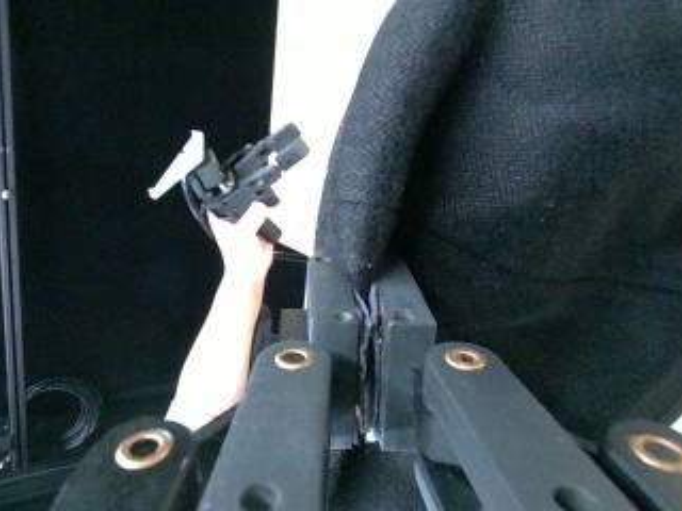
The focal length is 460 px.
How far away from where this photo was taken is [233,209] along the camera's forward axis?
51.6 cm

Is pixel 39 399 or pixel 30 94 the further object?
pixel 39 399

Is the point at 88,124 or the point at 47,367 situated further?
the point at 47,367

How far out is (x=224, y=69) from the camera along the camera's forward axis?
1.27 m

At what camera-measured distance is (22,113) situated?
42.35 inches

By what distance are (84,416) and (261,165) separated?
1219 mm

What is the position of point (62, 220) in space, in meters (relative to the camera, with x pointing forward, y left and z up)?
(1.184, 0.740, 0.094)

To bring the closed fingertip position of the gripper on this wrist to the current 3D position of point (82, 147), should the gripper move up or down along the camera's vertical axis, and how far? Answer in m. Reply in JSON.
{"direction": "up", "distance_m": 0.287}

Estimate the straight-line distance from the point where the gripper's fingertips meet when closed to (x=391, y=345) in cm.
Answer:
3.3

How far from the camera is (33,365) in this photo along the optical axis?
4.095ft

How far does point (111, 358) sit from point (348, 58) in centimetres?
120.7

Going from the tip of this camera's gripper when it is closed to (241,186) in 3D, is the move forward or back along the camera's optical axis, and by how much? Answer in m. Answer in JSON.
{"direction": "forward", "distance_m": 0.398}

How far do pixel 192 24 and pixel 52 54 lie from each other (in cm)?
35.6

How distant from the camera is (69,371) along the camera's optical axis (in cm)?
130.5

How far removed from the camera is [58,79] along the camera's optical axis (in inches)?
43.15

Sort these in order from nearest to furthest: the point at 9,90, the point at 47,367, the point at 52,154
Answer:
the point at 9,90
the point at 52,154
the point at 47,367

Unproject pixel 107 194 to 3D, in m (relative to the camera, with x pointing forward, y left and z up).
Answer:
(1.221, 0.636, 0.166)

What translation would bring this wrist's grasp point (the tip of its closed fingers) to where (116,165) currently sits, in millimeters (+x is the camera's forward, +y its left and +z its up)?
(1098, 609, 251)

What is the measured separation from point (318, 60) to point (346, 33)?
0.07 meters

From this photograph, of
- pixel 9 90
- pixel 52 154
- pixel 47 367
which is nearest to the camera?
pixel 9 90

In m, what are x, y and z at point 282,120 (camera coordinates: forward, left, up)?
(0.689, 0.088, 0.203)

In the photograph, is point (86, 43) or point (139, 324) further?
point (139, 324)

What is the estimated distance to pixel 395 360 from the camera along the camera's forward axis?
8.2cm

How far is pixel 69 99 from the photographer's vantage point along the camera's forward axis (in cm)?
111.8

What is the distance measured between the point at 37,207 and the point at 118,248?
22.5cm

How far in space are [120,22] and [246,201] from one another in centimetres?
92.7

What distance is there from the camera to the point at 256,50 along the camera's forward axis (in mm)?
1301
